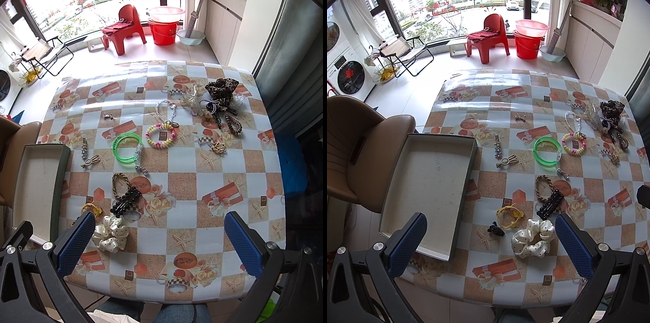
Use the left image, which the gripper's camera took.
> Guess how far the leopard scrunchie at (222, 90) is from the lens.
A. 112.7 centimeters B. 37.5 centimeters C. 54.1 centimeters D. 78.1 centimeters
B
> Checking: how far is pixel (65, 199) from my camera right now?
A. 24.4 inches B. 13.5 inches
B
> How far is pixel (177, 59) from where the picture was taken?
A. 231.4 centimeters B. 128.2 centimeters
B
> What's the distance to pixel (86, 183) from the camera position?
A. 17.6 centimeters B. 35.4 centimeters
B
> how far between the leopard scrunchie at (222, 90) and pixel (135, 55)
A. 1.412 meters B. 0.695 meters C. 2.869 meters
A
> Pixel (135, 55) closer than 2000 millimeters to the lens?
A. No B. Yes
B
